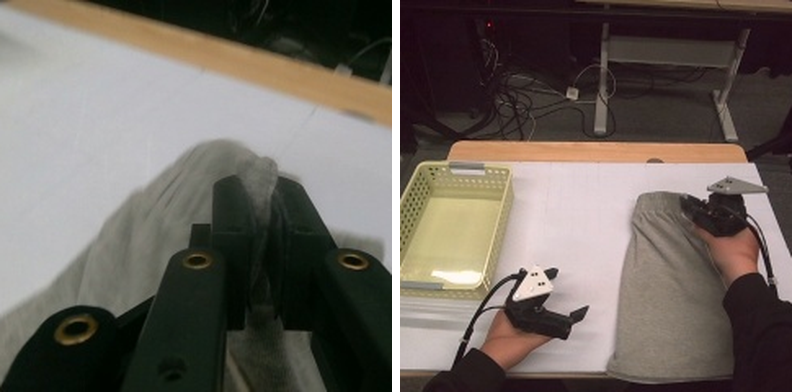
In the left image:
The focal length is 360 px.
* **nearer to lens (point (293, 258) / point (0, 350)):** point (293, 258)
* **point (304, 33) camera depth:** 164.3 centimeters
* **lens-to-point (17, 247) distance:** 22.2 centimeters
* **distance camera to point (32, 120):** 31.0 centimeters
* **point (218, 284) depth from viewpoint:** 6.6 centimeters
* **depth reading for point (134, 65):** 36.4 centimeters
